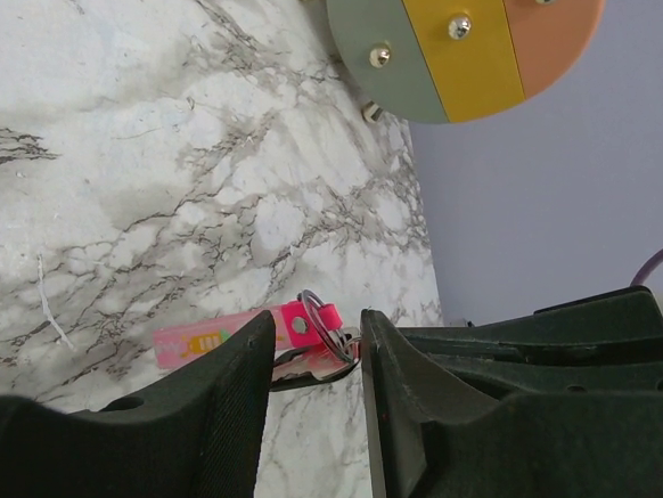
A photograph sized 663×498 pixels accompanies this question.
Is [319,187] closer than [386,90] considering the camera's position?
Yes

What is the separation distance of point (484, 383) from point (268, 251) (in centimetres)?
20.6

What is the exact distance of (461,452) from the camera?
4.3 centimetres

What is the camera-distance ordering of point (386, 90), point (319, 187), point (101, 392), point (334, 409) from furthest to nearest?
point (386, 90), point (319, 187), point (334, 409), point (101, 392)

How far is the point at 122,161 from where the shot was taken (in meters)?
0.238

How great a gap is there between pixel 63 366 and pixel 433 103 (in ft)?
1.384

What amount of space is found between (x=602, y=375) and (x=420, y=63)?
0.363 m

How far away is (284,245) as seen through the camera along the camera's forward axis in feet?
1.159

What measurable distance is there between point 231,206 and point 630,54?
57.3cm

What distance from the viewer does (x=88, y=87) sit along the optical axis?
22.7 centimetres

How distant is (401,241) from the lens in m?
0.584

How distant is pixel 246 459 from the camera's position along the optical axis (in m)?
0.096

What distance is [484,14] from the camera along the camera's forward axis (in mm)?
400

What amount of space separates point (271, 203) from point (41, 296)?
184 mm

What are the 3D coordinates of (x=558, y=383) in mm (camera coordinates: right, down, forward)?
(87, 52, 167)

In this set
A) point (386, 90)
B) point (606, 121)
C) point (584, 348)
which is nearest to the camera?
point (584, 348)

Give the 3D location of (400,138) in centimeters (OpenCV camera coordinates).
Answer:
(9.9, -15.8, 64.5)

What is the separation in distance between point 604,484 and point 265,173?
1.099ft

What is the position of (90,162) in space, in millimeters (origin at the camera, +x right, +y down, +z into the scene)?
(-119, -42, 222)

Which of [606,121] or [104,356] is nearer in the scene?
[104,356]

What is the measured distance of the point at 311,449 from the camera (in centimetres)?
34.3

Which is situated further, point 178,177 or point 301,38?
point 301,38

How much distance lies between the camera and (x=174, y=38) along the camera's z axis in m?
0.285
